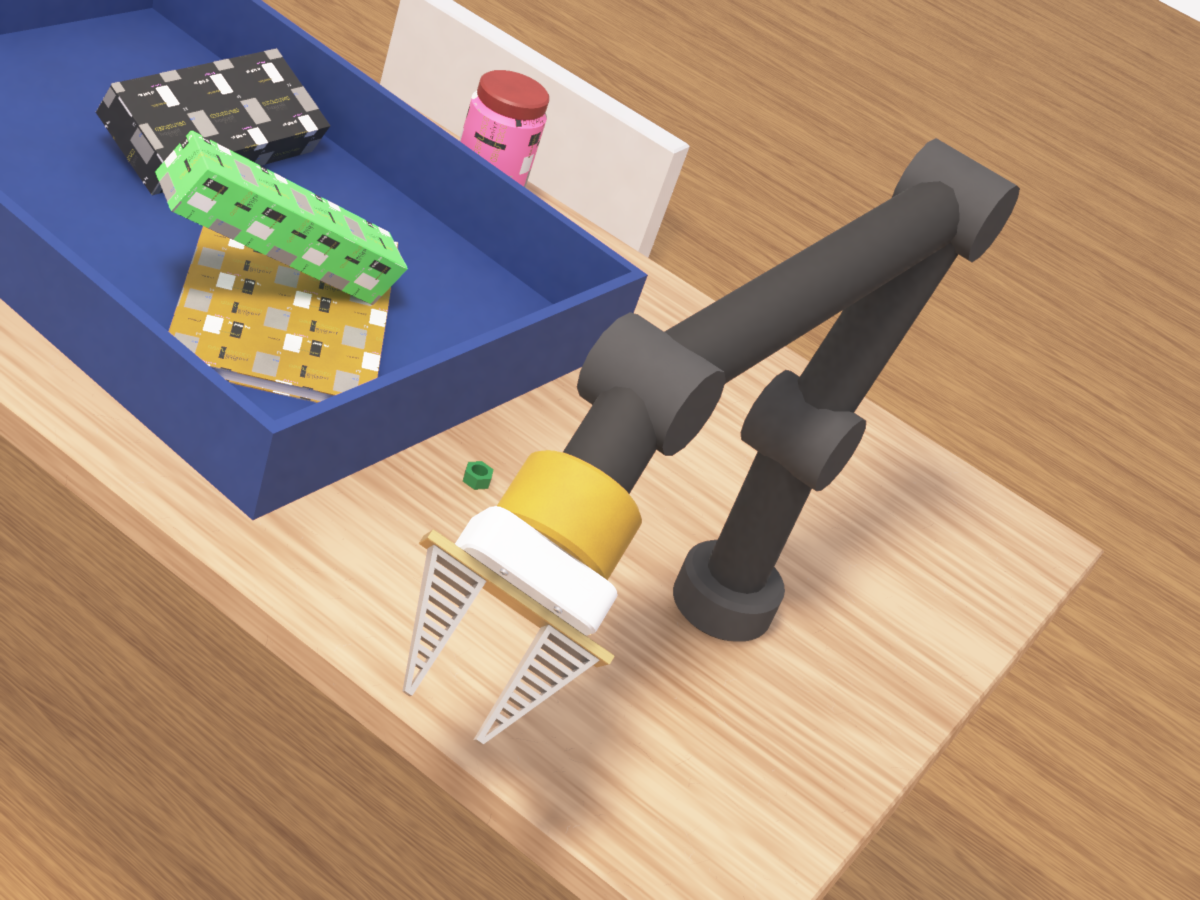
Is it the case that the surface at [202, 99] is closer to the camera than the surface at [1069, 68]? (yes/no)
Yes

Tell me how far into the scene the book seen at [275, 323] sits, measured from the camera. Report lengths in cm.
130

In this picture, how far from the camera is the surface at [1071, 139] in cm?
426

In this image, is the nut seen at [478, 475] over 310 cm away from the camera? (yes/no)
No

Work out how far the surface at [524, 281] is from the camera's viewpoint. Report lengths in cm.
146

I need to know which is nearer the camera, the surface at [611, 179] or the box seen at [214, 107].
box seen at [214, 107]

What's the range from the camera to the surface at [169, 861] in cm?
190

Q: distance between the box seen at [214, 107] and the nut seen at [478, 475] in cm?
43

